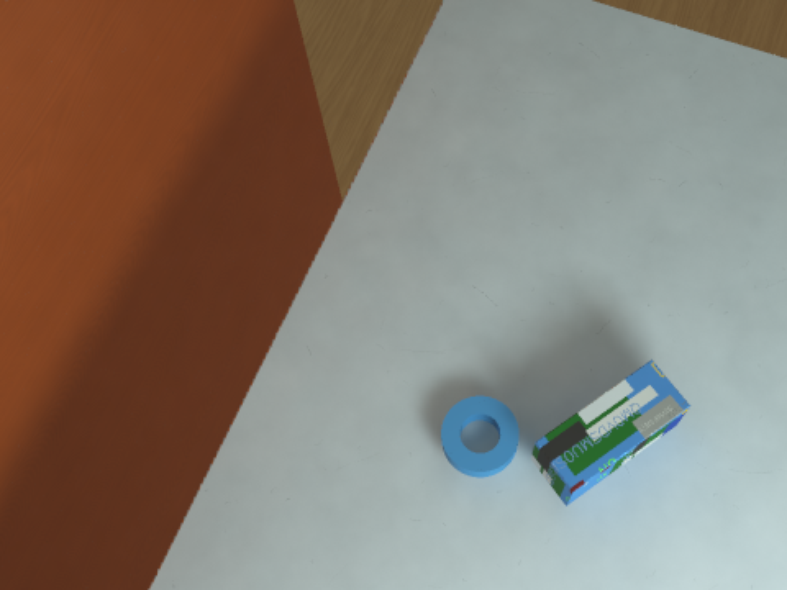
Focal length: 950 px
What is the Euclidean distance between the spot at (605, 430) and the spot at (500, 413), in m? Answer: 0.088
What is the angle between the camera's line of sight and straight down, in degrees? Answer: 24
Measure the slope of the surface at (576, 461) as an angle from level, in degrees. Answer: 0
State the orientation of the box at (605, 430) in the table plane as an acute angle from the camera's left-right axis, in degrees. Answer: 34
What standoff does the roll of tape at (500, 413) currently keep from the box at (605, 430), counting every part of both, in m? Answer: 0.013
